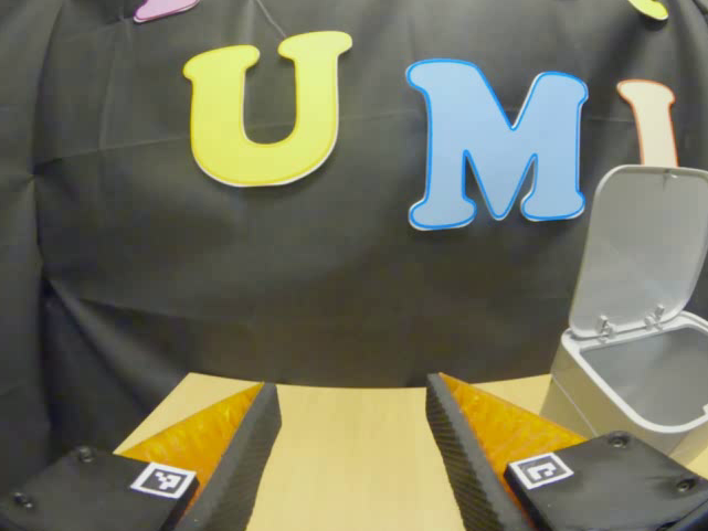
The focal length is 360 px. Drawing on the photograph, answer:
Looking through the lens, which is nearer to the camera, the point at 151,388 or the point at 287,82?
the point at 287,82

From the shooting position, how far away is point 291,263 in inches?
25.96

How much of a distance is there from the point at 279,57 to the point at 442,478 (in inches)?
35.55

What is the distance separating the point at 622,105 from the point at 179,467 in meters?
0.898

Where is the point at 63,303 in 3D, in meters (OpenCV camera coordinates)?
(-0.791, 0.146, 0.728)

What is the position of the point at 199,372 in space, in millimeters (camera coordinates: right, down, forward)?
(-360, 297, 749)

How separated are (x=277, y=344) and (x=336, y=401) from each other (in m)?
0.188

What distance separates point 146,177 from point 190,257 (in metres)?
0.220

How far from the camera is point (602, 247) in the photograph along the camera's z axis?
304 mm

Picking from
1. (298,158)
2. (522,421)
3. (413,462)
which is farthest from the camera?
(298,158)

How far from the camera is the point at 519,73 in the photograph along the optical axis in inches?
21.18

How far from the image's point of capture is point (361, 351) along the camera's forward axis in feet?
2.300

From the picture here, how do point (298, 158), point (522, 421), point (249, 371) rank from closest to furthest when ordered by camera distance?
point (522, 421) → point (298, 158) → point (249, 371)

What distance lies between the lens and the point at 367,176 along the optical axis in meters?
0.612

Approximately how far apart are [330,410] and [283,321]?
0.235 meters

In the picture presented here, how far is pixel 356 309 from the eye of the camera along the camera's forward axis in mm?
676

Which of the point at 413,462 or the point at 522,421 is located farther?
the point at 413,462

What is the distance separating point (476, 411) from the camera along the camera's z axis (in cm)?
11.5

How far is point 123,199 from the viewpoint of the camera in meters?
0.647

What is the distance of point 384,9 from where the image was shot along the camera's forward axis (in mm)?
526

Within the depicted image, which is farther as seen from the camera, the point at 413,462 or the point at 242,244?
the point at 242,244

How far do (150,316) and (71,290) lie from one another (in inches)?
11.06

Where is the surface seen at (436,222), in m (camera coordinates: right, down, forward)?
(0.150, -0.086, 0.622)
